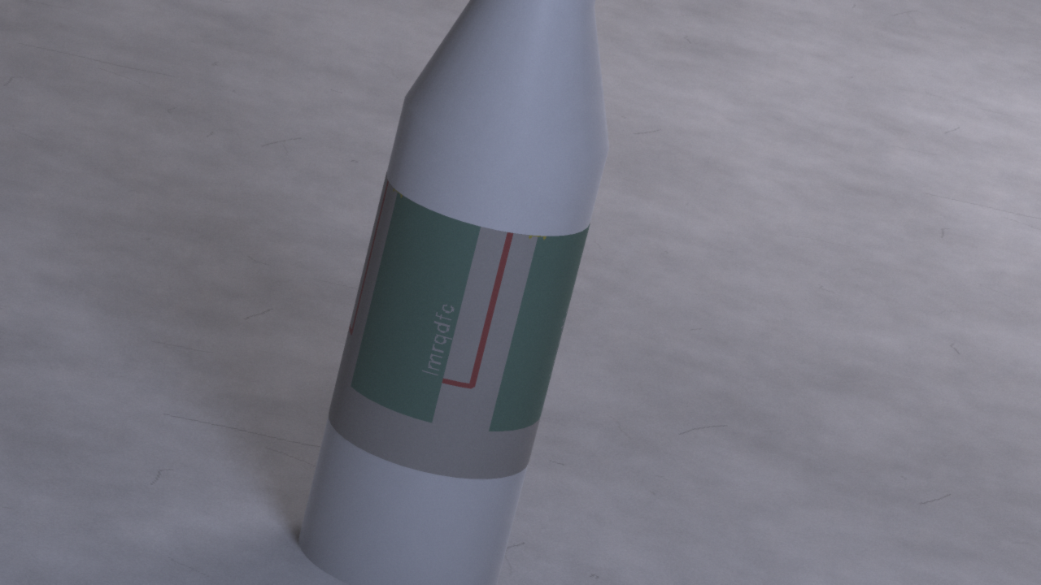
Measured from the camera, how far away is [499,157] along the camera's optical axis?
1203 mm

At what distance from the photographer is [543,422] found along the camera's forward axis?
1.418 metres

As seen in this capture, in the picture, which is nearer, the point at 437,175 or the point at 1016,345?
the point at 437,175

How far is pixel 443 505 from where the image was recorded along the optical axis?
4.055 ft

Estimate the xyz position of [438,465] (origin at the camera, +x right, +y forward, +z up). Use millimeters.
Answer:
(-23, 1231, -49)

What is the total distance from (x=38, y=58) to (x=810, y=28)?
1.579 feet

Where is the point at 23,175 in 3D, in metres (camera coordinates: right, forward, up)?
(-0.176, 1.536, 0.042)

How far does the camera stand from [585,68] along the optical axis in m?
1.212

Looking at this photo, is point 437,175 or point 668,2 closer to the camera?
point 437,175

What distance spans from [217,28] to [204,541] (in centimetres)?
56.4

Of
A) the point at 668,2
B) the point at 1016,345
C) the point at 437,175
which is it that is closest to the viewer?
the point at 437,175

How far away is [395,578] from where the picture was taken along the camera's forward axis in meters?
1.242

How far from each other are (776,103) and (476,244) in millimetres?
690

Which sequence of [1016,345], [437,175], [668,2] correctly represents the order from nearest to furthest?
1. [437,175]
2. [1016,345]
3. [668,2]

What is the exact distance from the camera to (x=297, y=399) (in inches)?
54.46

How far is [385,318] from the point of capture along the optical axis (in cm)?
122.7

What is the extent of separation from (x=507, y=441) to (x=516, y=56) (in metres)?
0.114

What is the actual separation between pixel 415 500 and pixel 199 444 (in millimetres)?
113

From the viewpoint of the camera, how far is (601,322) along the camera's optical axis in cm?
153.3

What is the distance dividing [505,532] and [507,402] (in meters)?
0.046

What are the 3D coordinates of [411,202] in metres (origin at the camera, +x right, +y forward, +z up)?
(-0.031, 1.217, 0.025)

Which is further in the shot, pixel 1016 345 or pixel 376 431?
pixel 1016 345

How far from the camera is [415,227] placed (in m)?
1.217
